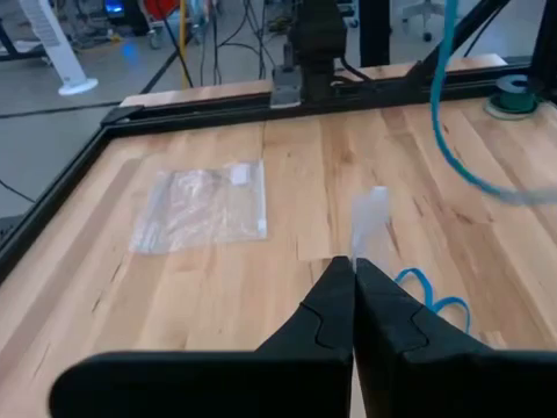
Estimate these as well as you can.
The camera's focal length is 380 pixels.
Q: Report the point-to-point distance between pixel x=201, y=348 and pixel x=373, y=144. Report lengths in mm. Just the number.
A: 355
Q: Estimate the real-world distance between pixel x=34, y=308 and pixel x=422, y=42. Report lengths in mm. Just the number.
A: 3055
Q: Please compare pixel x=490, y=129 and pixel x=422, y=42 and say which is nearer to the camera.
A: pixel x=490, y=129
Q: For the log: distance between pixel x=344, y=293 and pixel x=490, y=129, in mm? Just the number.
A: 534
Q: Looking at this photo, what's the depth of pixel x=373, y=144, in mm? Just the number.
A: 529
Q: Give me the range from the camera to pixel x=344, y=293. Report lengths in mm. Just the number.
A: 79
